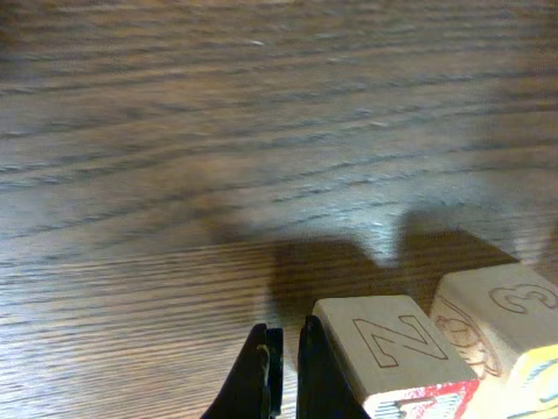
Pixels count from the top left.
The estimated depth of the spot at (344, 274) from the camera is 10 centimetres.
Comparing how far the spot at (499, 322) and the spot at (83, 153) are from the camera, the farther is the spot at (499, 322).
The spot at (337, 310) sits 10 centimetres from the camera.
